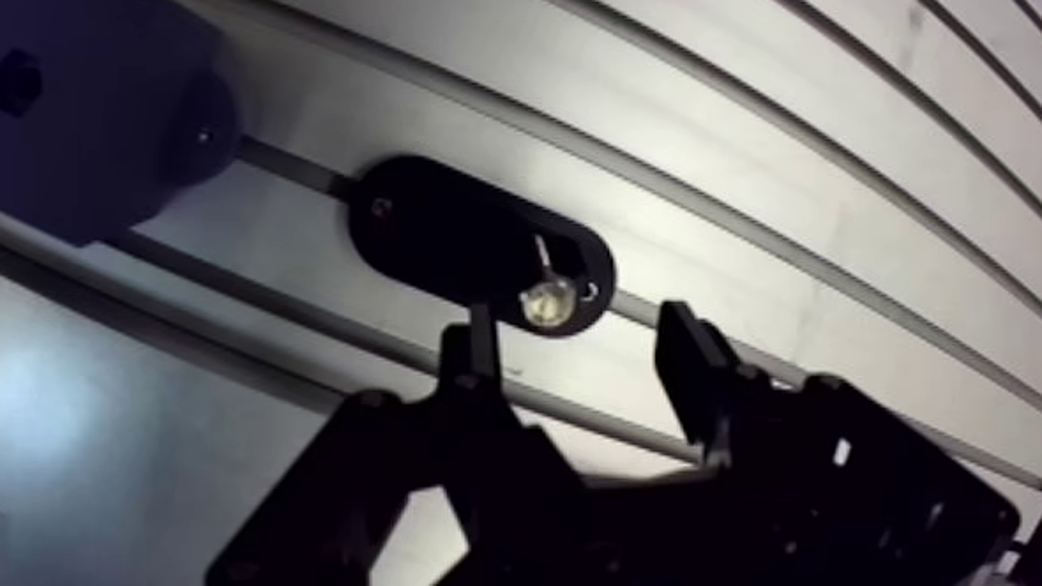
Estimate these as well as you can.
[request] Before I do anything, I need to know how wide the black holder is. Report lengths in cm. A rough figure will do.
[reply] 4 cm
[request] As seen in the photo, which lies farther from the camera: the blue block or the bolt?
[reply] the bolt
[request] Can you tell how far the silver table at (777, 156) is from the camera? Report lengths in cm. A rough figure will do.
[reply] 26 cm
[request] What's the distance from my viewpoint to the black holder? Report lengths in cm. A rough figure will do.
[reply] 24 cm
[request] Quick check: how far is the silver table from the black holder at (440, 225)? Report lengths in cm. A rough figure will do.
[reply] 15 cm
